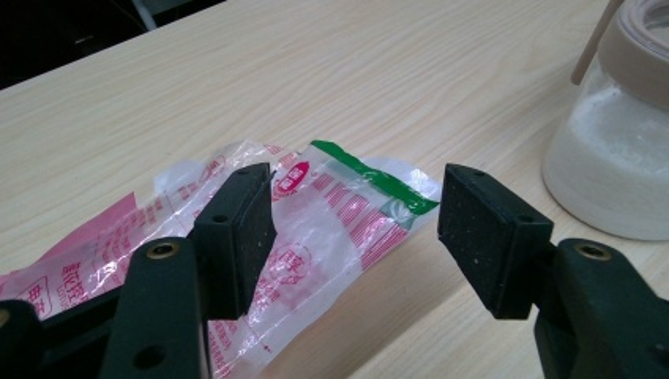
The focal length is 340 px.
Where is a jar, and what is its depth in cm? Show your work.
Location: (606, 155)
Opposite edges: (605, 27), (605, 231)
Apparent size = 231 - 27 = 204 px
True size ~ 9.8 cm
Depth = focal length * true size / apparent size = 340 * 9.8 / 204 = 16.3 cm
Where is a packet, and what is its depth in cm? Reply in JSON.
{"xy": [349, 209], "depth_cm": 16.3}
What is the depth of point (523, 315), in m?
0.082
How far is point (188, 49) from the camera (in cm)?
37.2
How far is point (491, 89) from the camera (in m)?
0.264
